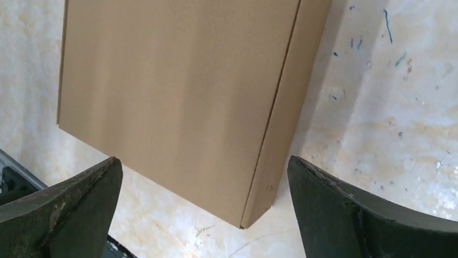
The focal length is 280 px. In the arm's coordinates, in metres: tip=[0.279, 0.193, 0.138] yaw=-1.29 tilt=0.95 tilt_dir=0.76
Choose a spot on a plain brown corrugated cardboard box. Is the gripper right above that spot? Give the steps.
Plain brown corrugated cardboard box: pixel (191, 41)
Spot straight below the gripper: (253, 147)
Gap right in the image ≈ -0.050 m
Gap up in the image ≈ 0.079 m
Image right, in the arm's axes = (cos(yaw), sin(yaw)) = (cos(-1.29), sin(-1.29)) = (0.277, -0.961)
Image up, in the arm's axes = (-sin(yaw), cos(yaw)) = (0.961, 0.277)
Move = gap right · image right + gap up · image up = -0.050 · (0.277, -0.961) + 0.079 · (0.961, 0.277) = (0.062, 0.070) m
New position = tip + move = (0.279, 0.193) + (0.062, 0.070) = (0.341, 0.263) m
Distance to move = √(0.062² + 0.070²) = 0.094 m
Lined up (within 0.02 m)? 0.094 ≥ 0.02, so no
